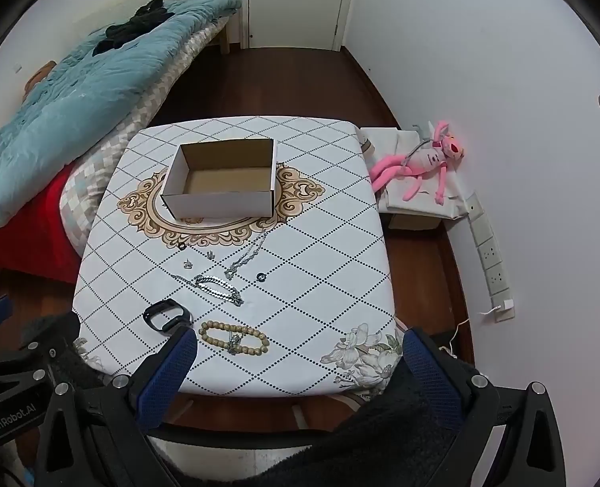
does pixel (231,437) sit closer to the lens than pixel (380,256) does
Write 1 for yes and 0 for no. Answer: 1
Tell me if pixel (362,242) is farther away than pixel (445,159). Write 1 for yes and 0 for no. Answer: 0
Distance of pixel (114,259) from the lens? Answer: ~33.7 centimeters
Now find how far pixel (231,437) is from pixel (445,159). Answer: ~97.1 centimeters
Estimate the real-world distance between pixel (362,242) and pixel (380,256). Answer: ~3.8 centimeters
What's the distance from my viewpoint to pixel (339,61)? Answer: ~165.9 centimeters
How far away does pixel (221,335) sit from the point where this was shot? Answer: ~30.8 centimeters
